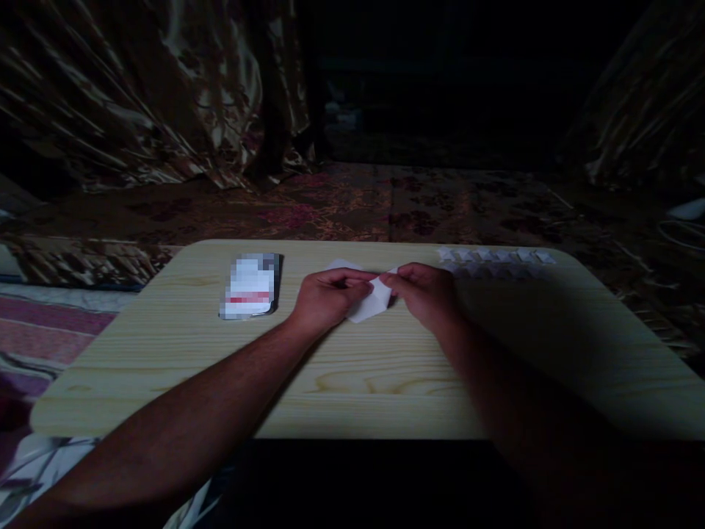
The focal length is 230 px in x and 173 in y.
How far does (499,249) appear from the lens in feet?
1.540

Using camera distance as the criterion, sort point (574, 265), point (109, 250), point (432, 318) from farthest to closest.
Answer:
point (109, 250) → point (574, 265) → point (432, 318)

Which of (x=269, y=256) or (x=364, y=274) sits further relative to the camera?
(x=269, y=256)

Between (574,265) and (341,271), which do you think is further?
(574,265)

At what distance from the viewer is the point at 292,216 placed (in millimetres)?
890

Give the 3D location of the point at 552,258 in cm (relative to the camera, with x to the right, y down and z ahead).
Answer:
(40.9, -1.6, 45.3)

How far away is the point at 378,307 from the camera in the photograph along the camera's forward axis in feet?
1.030

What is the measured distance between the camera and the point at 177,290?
1.322ft

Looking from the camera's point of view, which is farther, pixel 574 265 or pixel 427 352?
pixel 574 265

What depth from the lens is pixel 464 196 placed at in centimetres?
104.0

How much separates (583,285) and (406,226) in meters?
0.556

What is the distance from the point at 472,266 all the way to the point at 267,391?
1.321 feet

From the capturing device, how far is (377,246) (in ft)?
1.581

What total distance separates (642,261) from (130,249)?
1.693 meters

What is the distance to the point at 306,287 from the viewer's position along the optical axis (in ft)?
0.927

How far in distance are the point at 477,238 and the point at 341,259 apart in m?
0.583

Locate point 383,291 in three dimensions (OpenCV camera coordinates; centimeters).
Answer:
(4.2, 4.7, 30.9)

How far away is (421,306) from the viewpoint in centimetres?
26.3

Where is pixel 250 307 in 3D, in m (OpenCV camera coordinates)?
(-0.153, 0.085, 0.358)

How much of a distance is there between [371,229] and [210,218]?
0.589 m

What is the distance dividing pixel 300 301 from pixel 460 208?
3.022ft

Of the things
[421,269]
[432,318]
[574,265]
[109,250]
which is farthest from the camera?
[109,250]

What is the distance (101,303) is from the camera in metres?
0.750
